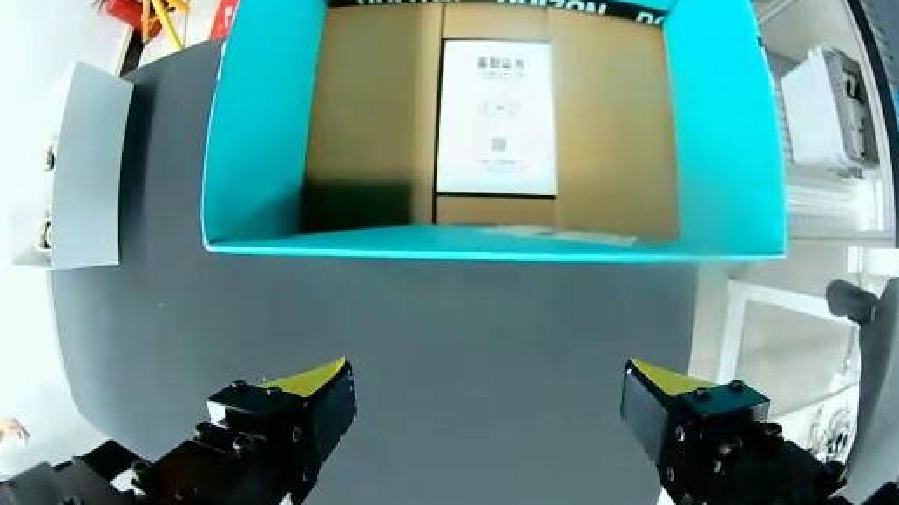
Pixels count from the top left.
Query: gripper aperture needed for the white sheet @ (493, 115)?
Result: 11.1cm
Query: Range to the white sheet @ (493, 115)?
Result: 34.7cm
